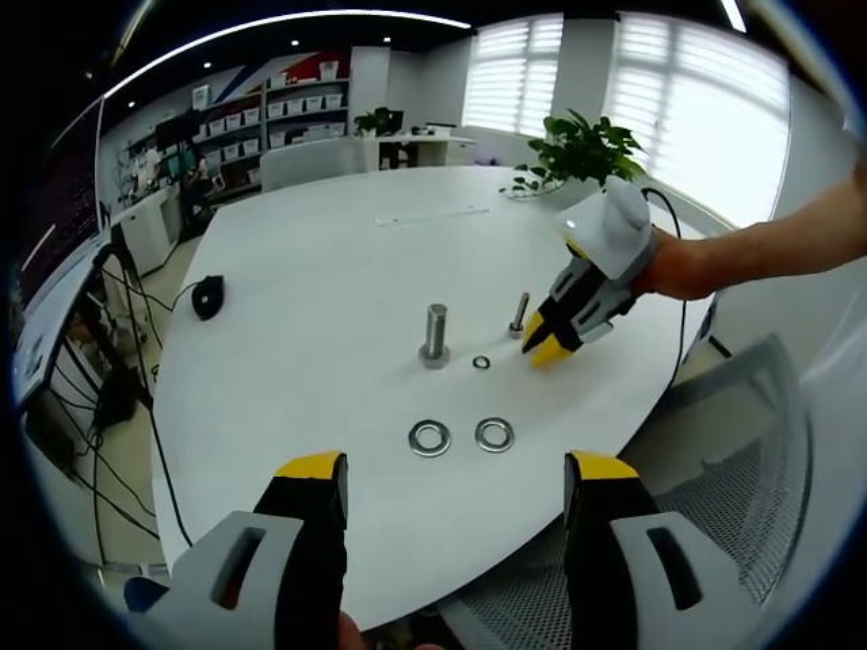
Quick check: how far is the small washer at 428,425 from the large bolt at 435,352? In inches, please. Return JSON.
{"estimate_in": 3.0}
